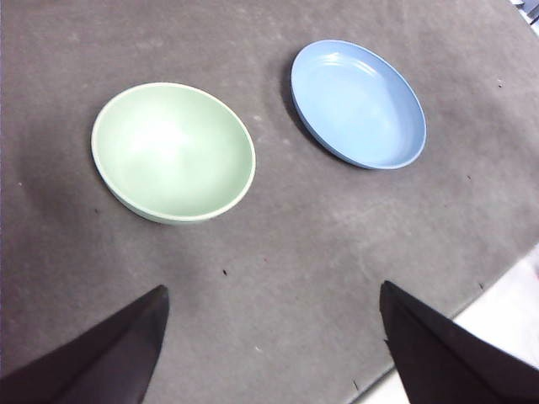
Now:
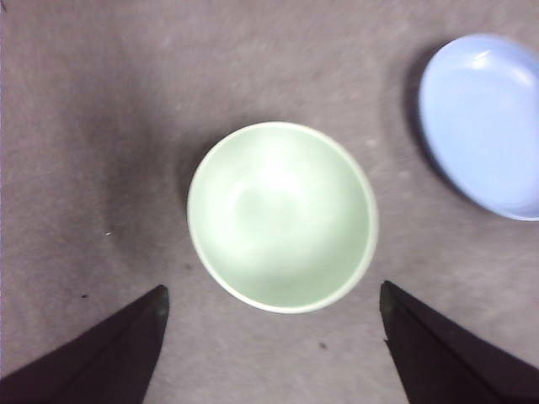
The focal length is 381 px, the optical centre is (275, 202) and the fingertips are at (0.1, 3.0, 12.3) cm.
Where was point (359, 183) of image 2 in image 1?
[243, 130]
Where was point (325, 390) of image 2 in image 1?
[230, 308]
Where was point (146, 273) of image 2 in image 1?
[58, 217]
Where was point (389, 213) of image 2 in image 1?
[275, 170]
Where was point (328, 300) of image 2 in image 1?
[217, 212]
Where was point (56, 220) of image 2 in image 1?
out of view
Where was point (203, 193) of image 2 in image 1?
[105, 138]
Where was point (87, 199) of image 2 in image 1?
[0, 155]
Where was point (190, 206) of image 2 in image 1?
[95, 150]
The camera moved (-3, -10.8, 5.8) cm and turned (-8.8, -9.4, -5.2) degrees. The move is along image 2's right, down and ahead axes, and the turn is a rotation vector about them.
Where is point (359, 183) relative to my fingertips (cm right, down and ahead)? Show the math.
Same point in image 1: (243, 130)
Lens distortion: small
With the camera's turn undone = (243, 130) rotated by (8.8, 9.4, 5.2) degrees = (315, 67)
Parallax in y = 67 - 183 = -116 px
Pixels from centre = 67 - 202 = -135 px
Depth = (focal length · move down - pixels from centre · move ahead) / parallax = (381 · (-10.8) - (-135) · 5.8) / (-116) = (-4114.8 - (-783)) / (-116) = -3331.8 / (-116) = 28.7 cm
Right of the camera = (x - centre x) · depth / focal length = (359 - 275) · 28.7 / 381 = 6.3 cm
Down from the camera = (y - centre y) · depth / focal length = (183 - 202) · 28.7 / 381 = -1.4 cm
Offset = (right, down, depth) - fingertips = (6.3, -1.4, 28.7) - (0.1, 3.0, 12.3) = (6.2, -4.4, 16.4) cm
Between the fingers? no
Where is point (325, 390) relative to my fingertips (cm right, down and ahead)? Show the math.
Same point in image 1: (230, 308)
Lens distortion: small
With the camera's turn undone = (230, 308) rotated by (8.8, 9.4, 5.2) degrees = (287, 245)
Parallax in y = 245 - 390 = -145 px
Pixels from centre = 245 - 202 = 43 px
Depth = (focal length · move down - pixels from centre · move ahead) / parallax = (381 · (-10.8) - 43 · 5.8) / (-145) = (-4114.8 - 249.4) / (-145) = -4364.2 / (-145) = 30.1 cm
Right of the camera = (x - centre x) · depth / focal length = (325 - 275) · 30.1 / 381 = 4.0 cm
Down from the camera = (y - centre y) · depth / focal length = (390 - 202) · 30.1 / 381 = 14.9 cm
Offset = (right, down, depth) - fingertips = (4.0, 14.9, 30.1) - (0.1, 3.0, 12.3) = (3.9, 11.9, 17.8) cm
Between the fingers? no
